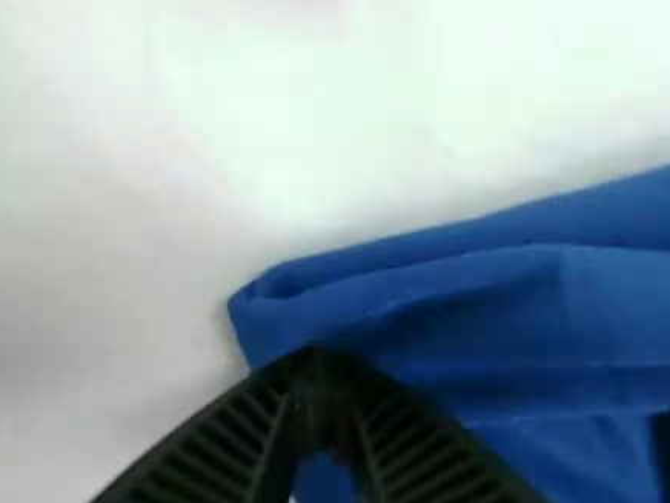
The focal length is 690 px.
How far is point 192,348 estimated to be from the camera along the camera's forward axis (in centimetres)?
12.4

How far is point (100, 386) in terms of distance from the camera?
127 mm

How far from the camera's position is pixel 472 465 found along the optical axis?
0.095 meters

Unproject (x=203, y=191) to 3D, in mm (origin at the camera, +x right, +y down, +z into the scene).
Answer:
(-22, -10, 116)

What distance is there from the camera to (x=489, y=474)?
0.094m

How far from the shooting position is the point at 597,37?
0.351ft

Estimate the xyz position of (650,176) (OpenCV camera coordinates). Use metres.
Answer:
(0.053, -0.013, 0.114)

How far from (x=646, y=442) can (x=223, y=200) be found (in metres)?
0.091

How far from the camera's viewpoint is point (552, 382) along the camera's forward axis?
12.6cm

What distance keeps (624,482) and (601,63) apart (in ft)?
0.258

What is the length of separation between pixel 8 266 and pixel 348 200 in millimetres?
59

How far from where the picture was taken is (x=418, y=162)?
0.113m

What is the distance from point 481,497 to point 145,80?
7.9cm

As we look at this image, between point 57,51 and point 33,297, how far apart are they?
4.2 centimetres

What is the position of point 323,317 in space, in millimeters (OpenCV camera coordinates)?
(-2, 11, 120)

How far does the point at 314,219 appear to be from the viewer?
0.117m

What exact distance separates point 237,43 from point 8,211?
47 mm

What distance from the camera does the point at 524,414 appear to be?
12.8 centimetres
